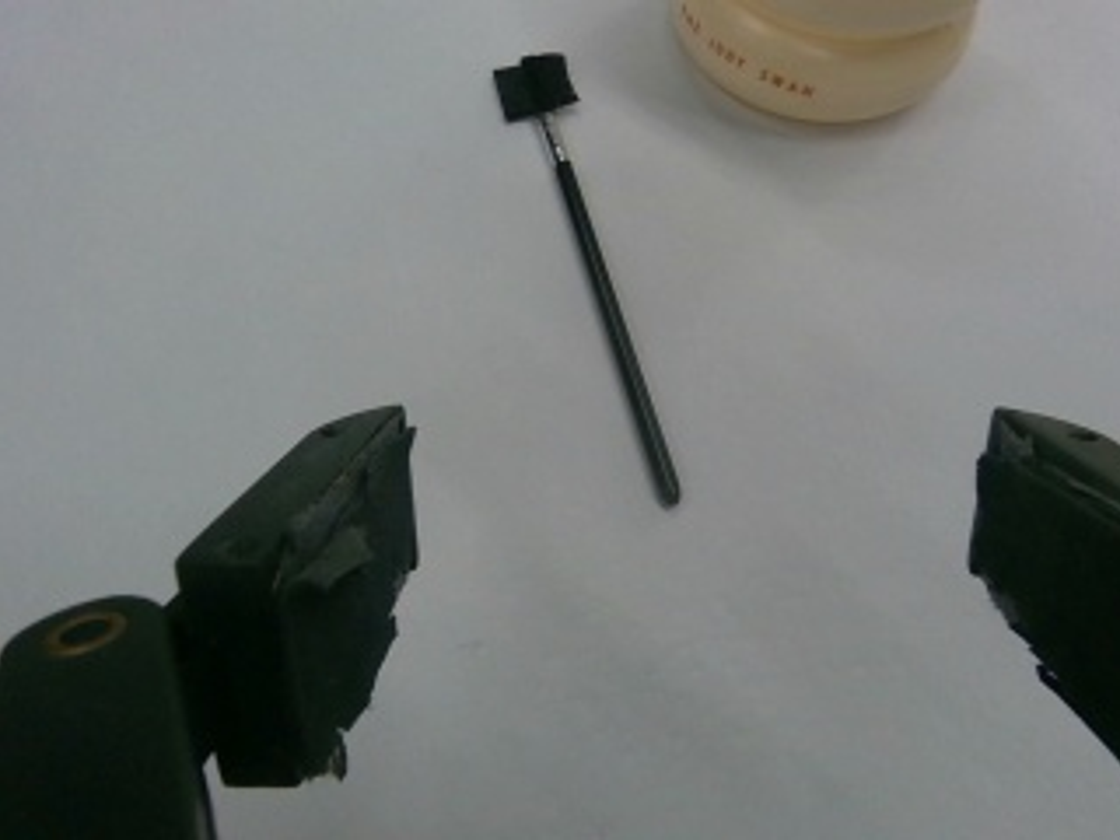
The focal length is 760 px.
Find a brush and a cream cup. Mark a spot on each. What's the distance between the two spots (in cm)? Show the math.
Brush: pixel (610, 306), depth ≈ 22.0 cm
Cream cup: pixel (827, 54), depth ≈ 22.6 cm
Gap in the image plane ≈ 10.0 cm
Depth gap = 22.6 − 22.0 = 0.6 cm
Total distance = √(gap in the image plane² + depth gap²) = √(10.0² + 0.6²) = 10.0 cm
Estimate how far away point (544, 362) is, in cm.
21.5
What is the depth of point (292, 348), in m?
0.212
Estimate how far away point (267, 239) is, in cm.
22.6
